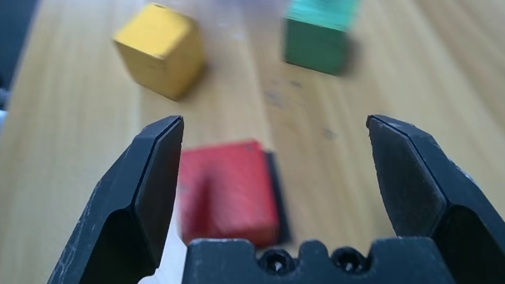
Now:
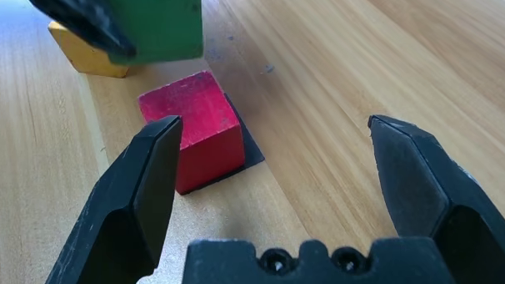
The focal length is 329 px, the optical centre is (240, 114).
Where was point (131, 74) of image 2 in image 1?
[183, 100]
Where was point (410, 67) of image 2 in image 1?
[493, 180]
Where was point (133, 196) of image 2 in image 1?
on the gripper
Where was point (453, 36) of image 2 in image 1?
out of view
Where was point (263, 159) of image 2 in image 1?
[293, 243]
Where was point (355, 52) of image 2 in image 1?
hidden
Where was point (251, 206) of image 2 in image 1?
out of view
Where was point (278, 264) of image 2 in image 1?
on the gripper
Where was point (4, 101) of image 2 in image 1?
[60, 93]
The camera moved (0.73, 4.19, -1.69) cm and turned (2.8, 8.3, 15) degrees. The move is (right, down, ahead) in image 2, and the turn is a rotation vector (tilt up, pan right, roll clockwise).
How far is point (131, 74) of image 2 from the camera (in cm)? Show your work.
In image 1: (183, 100)
Lens distortion: small
With the camera's turn undone = (183, 100) rotated by (-2.8, -8.3, -15) degrees = (133, 138)
Disparity in y = 138 − 74 = 64 px
Pixels from centre = 138 − 114 = 24 px
Depth = (focal length × move down − pixels from centre × move ahead) / disparity = (329 × 4.19 − 24 × (-1.69)) / 64 = (1378.51 − (-40.56)) / 64 = 1419.07 / 64 = 22.2 cm
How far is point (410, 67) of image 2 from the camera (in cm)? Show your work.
In image 1: (493, 180)
Lens distortion: small
With the camera's turn undone = (493, 180) rotated by (-2.8, -8.3, -15) degrees = (435, 133)
Disparity in y = 133 − 67 = 66 px
Pixels from centre = 133 − 114 = 19 px
Depth = (focal length × move down − pixels from centre × move ahead) / disparity = (329 × 4.19 − 19 × (-1.69)) / 66 = (1378.51 − (-32.11)) / 66 = 1410.62 / 66 = 21.4 cm
